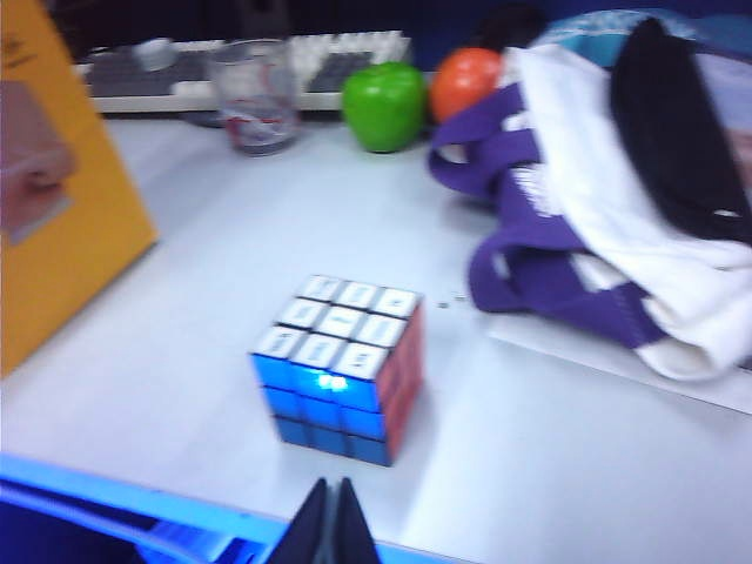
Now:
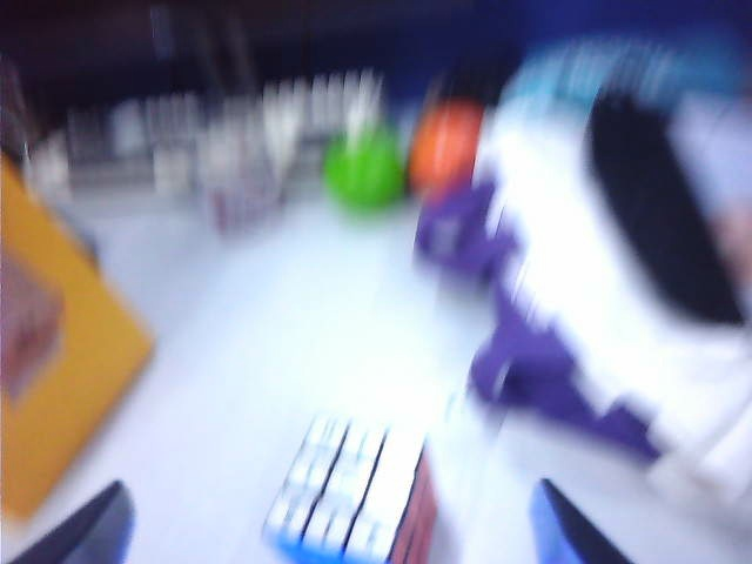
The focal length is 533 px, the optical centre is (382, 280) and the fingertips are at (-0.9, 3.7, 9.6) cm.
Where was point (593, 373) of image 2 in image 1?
[597, 247]
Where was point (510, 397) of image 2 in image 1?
[509, 285]
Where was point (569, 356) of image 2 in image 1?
[575, 238]
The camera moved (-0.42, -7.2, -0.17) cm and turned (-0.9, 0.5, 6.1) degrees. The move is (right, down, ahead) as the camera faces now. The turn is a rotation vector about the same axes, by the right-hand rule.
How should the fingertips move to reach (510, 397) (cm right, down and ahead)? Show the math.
Match in image 1: (509, 285)
Lens distortion: small
With the camera's turn undone = (509, 285) rotated by (0.9, -0.5, -6.1) degrees = (503, 263)
Shift in y = 263 − 397 = -134 px
Pixels from centre = 263 − 280 = -17 px
Depth = (focal length × move down − pixels from centre × move ahead) / shift = (533 × (-7.2) − (-17) × (-0.17)) / (-134) = (-3837.6 − 2.89) / (-134) = -3840.49 / (-134) = 28.7 cm
Right of the camera = (x − centre x) × depth / focal length = (510 − 382) × 28.7 / 533 = 6.9 cm
Down from the camera = (y − centre y) × depth / focal length = (397 − 280) × 28.7 / 533 = 6.3 cm
From the fingertips = (right, down, depth) − fingertips = (6.9, 6.3, 28.7) − (-0.9, 3.7, 9.6) = (7.8, 2.6, 19.1) cm
Is that point where the fingertips would close? no
